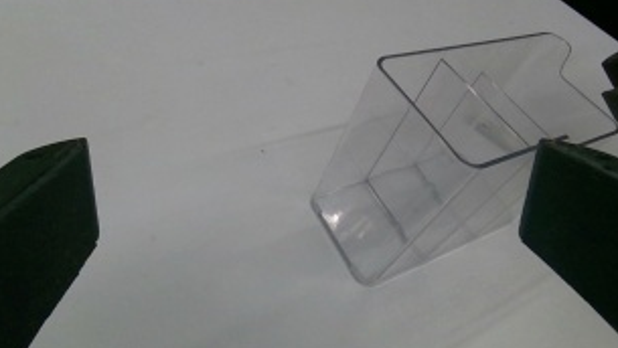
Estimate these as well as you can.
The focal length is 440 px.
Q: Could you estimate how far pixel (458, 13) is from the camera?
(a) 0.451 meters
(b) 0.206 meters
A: a
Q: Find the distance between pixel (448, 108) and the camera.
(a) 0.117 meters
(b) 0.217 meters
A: b
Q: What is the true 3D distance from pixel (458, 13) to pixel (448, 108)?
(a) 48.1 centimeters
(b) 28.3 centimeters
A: b
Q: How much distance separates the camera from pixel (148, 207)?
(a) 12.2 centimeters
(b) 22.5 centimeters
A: b
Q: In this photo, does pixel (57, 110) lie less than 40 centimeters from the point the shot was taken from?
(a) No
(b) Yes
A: b
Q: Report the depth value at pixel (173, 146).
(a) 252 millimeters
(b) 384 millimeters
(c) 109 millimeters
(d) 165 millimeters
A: a
